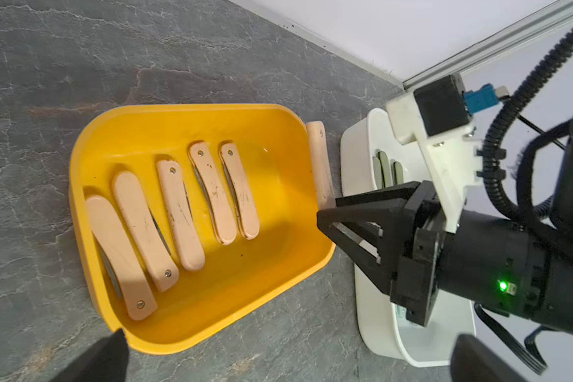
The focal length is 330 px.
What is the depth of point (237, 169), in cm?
36.4
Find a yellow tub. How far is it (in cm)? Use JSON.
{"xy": [134, 136], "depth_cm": 27.8}
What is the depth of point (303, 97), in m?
0.503
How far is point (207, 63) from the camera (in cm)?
39.4
